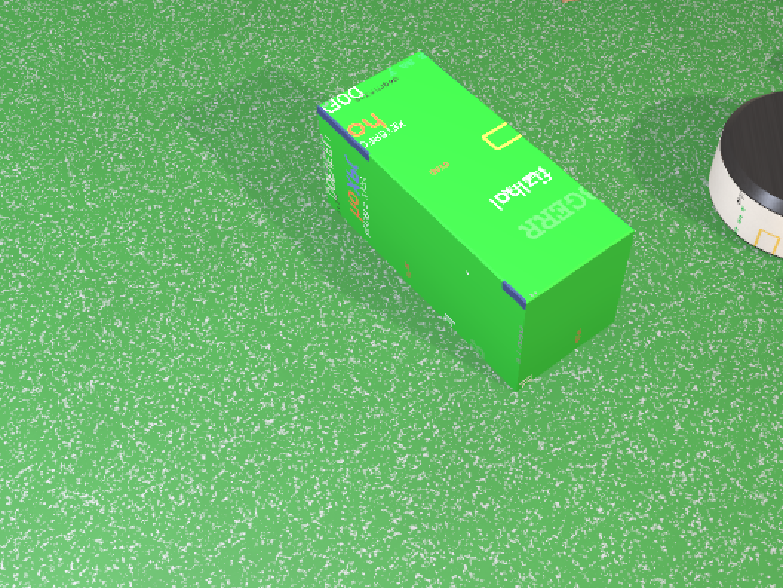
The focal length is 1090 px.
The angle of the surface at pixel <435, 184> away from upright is 90 deg.
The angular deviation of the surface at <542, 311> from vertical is 0 deg.
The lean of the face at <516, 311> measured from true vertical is 0 deg.
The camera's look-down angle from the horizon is 53 deg.
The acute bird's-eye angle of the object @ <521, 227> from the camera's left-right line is 52 deg.
